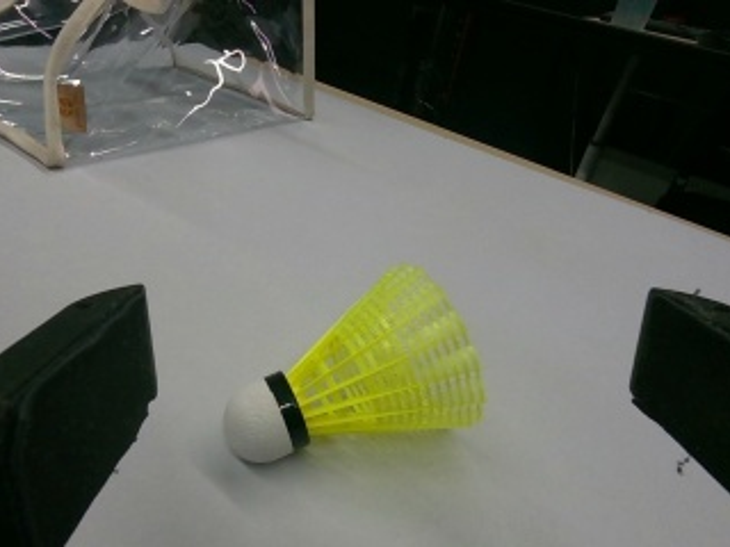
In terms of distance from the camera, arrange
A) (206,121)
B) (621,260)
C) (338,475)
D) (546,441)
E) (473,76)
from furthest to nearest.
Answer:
(473,76) → (206,121) → (621,260) → (546,441) → (338,475)

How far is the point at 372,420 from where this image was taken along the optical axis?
0.163 m

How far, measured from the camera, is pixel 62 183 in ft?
0.973

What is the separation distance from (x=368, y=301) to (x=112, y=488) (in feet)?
0.328

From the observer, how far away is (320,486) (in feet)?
0.539

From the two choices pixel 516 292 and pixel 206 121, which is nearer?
pixel 516 292

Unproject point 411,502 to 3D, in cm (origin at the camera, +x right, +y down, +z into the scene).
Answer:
(1.5, 7.7, 16.6)

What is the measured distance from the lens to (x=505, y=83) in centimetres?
178.5

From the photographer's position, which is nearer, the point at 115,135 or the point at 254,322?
the point at 254,322

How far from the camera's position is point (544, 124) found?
174.6 centimetres

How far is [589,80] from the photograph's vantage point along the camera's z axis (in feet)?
5.057

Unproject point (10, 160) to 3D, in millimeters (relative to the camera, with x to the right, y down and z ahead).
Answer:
(-228, -72, 309)

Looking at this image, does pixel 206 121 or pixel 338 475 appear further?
pixel 206 121

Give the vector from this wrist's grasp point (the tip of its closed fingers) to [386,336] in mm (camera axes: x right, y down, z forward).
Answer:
(1, 14, 47)

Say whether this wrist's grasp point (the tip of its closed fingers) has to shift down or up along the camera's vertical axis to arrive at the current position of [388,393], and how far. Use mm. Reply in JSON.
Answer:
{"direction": "down", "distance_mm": 32}

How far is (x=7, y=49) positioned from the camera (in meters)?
0.421

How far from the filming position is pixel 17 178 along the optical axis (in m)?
0.292

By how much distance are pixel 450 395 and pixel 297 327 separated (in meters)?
0.091

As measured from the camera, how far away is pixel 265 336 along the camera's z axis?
0.719 feet

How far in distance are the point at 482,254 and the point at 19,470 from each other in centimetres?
29.0

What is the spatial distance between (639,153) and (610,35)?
0.389 m

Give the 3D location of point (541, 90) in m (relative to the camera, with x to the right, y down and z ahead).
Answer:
(0.600, -0.624, 1.696)

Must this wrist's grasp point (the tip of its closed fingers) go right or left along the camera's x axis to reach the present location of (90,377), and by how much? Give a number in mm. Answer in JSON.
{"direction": "left", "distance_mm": 44}

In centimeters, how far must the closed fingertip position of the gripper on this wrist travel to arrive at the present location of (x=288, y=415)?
6.5

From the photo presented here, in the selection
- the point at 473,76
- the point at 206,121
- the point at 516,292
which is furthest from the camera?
the point at 473,76

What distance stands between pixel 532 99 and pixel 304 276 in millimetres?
1704

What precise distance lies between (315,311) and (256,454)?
93 mm
